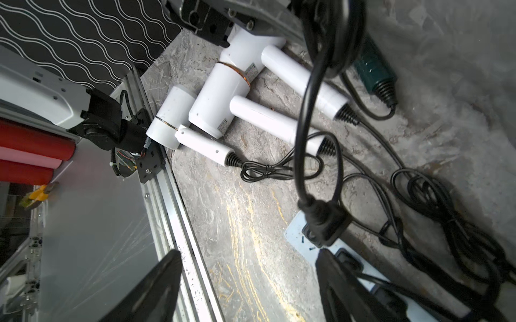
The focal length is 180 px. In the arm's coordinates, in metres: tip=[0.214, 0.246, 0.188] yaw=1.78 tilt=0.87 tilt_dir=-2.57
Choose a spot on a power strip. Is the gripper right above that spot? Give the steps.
Power strip: at (296, 235)
Where the gripper would land: (299, 239)
Gap right in the picture ≈ -0.003 m
Gap up in the picture ≈ 0.005 m
Picture right, in the arm's axes = (cos(yaw), sin(yaw)) = (cos(1.78), sin(1.78)) = (-0.208, 0.978)
Picture up, in the arm's axes = (-sin(yaw), cos(yaw)) = (-0.978, -0.208)
Move = gap right × picture right + gap up × picture up = -0.003 × (-0.208, 0.978) + 0.005 × (-0.978, -0.208) = (-0.004, -0.004) m
Target = tip + move = (0.214, 0.246) + (-0.004, -0.004) = (0.210, 0.242) m
Length of the move = √((-0.004)² + (-0.004)²) = 0.006 m
Lined up (within 0.02 m)? 0.006 < 0.02, so yes
